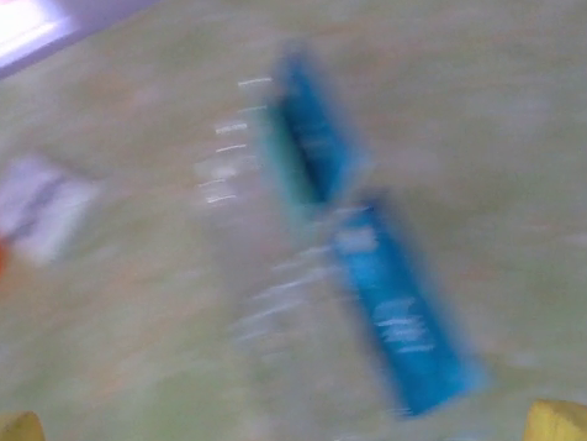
| distance camera to the point at 580,234 | 27.3 cm |
| the point at 348,400 / the point at 580,234 distance | 16.0 cm |
| the point at 348,400 distance to camera | 26.9 cm |
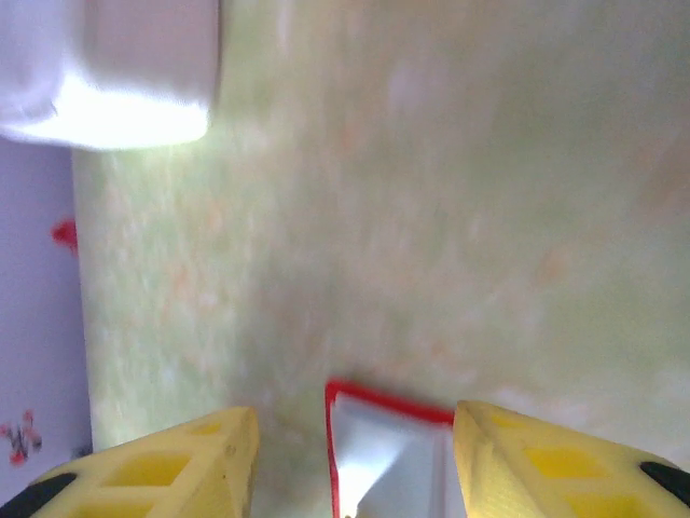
| distance camera to the point at 355,181 | 22.2 cm |
| the point at 30,281 / the point at 440,153 distance | 60.1 cm |
| the point at 30,281 distance to camera | 55.8 cm |
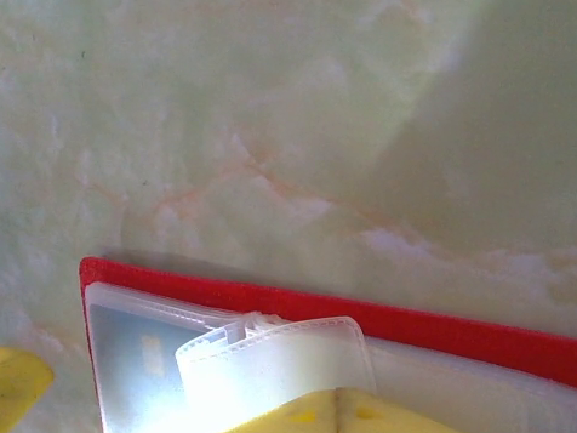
| distance camera to the point at 531,274 | 7.4 cm |
| the point at 531,274 / the point at 372,22 distance | 5.2 cm |
| the point at 372,403 distance to camera | 8.1 cm |
